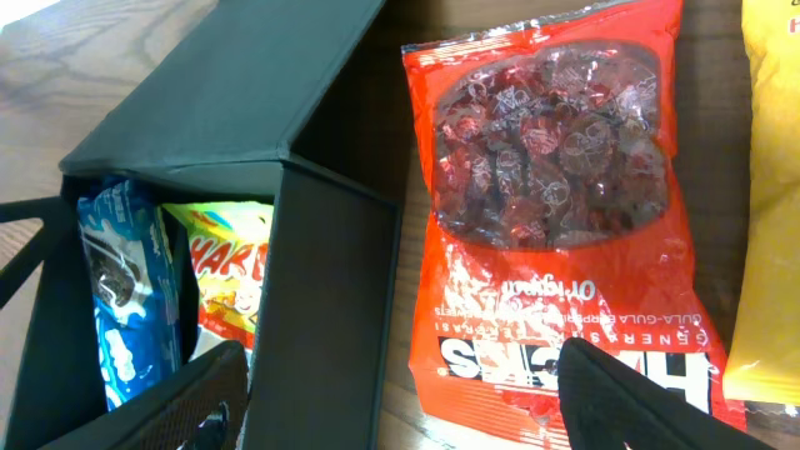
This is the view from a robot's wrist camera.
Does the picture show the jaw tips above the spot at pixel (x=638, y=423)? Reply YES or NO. YES.
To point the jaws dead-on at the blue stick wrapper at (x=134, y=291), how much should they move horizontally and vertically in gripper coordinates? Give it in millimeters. It's 149 mm left and 58 mm down.
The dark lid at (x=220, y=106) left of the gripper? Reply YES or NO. YES
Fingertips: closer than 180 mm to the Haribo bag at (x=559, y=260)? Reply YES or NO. YES
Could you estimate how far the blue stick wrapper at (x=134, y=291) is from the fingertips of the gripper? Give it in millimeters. I estimate 198 mm.
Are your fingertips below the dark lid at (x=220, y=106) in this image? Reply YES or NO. YES.
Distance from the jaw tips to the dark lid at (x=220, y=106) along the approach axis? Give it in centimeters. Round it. Estimated 13 cm.
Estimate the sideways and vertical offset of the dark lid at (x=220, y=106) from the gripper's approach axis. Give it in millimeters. Go 85 mm left and 42 mm up.
